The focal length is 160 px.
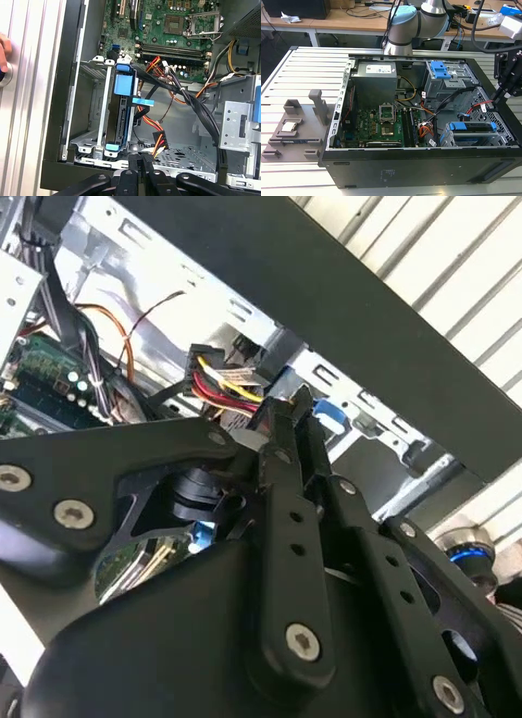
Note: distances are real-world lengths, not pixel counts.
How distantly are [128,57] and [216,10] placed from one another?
241mm

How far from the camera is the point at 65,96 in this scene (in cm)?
20.1

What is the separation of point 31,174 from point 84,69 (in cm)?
29.4

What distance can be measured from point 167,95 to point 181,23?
16.0cm

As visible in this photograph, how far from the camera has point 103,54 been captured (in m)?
0.360

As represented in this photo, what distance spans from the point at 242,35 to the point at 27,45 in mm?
476

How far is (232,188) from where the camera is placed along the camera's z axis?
19.3cm

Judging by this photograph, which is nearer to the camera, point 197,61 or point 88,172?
point 88,172

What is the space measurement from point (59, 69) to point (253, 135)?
25.6 cm

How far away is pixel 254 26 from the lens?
280 mm

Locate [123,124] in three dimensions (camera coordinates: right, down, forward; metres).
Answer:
(-0.008, 0.032, 0.219)

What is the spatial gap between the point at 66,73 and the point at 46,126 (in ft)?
0.775

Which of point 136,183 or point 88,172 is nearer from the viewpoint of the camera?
point 136,183

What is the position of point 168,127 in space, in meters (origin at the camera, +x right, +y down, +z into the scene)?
(0.088, 0.062, 0.364)

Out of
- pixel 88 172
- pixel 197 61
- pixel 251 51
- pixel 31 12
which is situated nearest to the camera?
pixel 88 172

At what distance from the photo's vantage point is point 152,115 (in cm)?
36.6

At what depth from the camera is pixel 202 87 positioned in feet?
1.151

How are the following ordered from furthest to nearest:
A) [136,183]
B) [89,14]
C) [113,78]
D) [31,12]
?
[31,12] → [89,14] → [113,78] → [136,183]

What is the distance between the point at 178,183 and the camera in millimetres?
108

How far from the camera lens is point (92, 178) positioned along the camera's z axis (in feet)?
0.338

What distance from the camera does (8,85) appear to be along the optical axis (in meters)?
0.391

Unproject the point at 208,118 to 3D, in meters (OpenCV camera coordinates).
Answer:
(0.120, 0.029, 0.245)

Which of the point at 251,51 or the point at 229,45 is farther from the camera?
the point at 251,51
